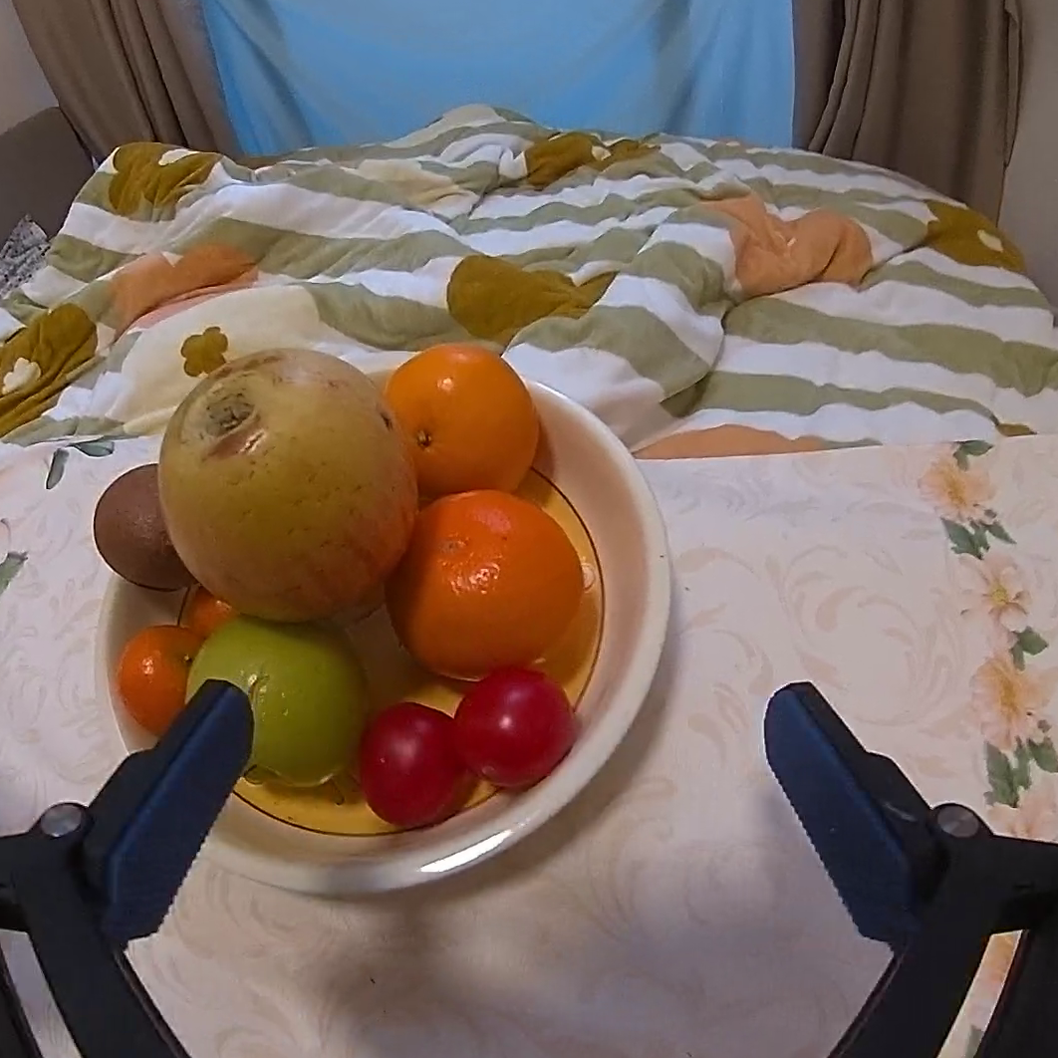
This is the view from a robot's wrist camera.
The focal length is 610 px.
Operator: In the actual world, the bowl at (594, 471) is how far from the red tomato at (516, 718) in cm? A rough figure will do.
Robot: 10 centimeters
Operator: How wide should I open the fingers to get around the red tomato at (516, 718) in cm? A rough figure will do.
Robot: 3 centimeters
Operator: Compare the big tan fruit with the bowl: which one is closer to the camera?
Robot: the big tan fruit
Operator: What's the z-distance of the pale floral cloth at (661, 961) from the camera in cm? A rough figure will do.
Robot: 13 centimeters
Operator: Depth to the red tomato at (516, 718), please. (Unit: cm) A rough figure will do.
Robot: 15 centimeters
